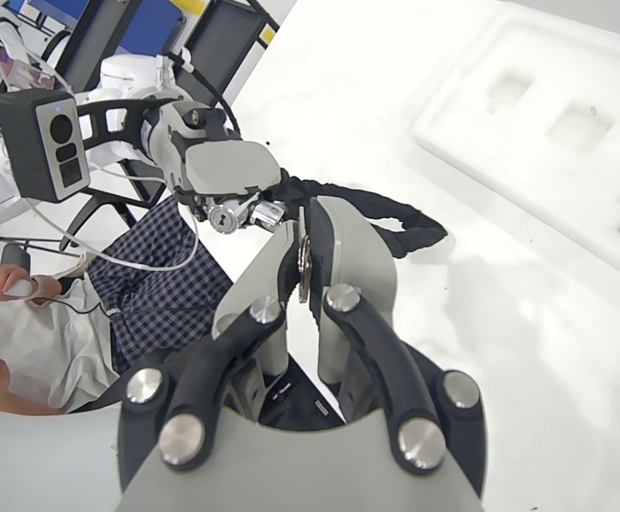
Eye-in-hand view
### Tell me the distance from the camera to the spot at pixel (510,165). (in cm)
35 cm

### Tell me the distance from the camera to the spot at pixel (168,79). (in cm)
28 cm

### Tell me the distance from the camera to the keyhole @ (223,221). (in cm)
21 cm

